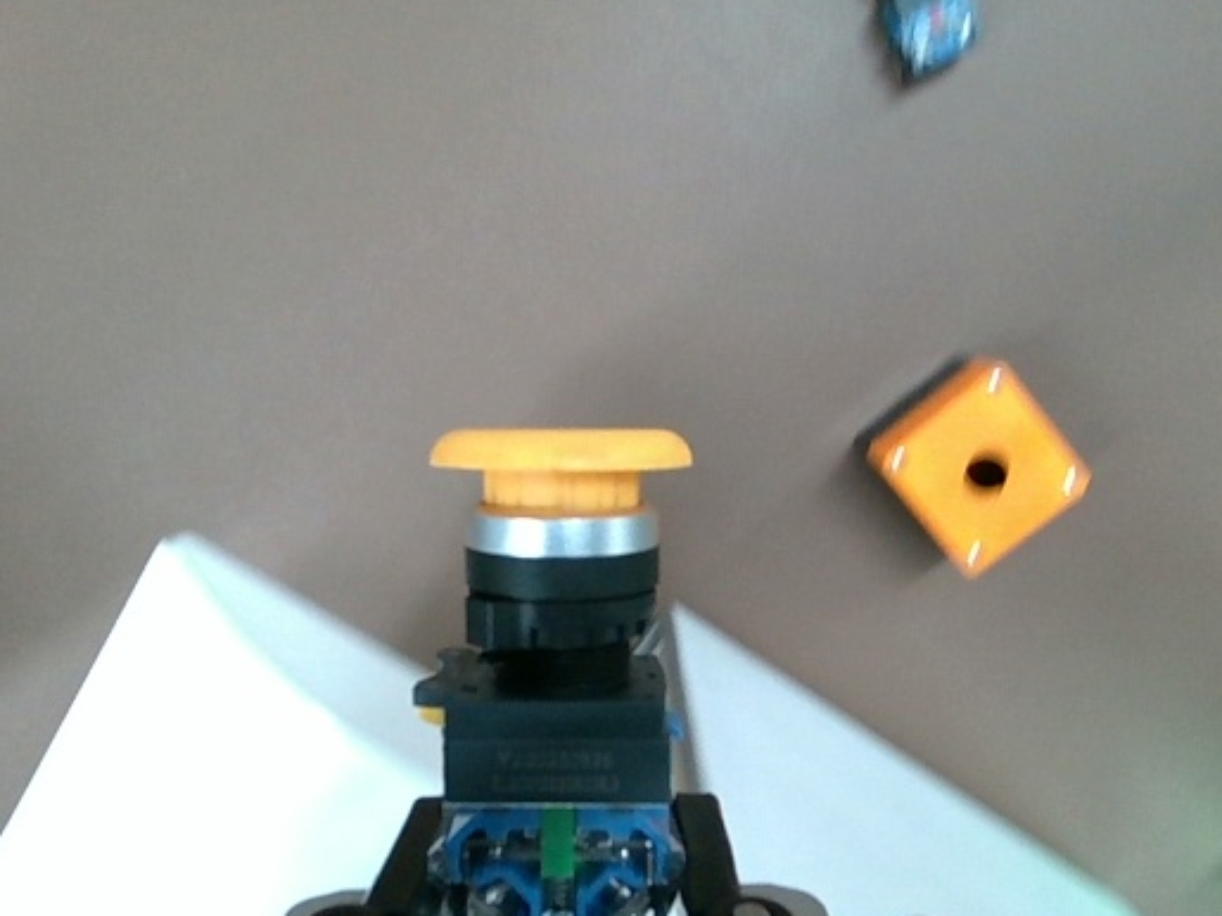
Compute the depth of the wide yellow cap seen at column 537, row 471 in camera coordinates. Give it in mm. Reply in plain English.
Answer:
The distance between the lens and the wide yellow cap seen at column 537, row 471 is 139 millimeters.
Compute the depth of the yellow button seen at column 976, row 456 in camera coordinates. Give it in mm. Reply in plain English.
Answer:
The distance between the lens and the yellow button seen at column 976, row 456 is 448 millimeters.
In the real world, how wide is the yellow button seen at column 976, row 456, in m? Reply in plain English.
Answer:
Side to side, the width of the yellow button seen at column 976, row 456 is about 0.08 meters.
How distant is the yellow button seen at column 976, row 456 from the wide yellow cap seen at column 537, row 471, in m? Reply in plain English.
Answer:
The distance from the wide yellow cap seen at column 537, row 471 to the yellow button seen at column 976, row 456 is 0.36 meters.
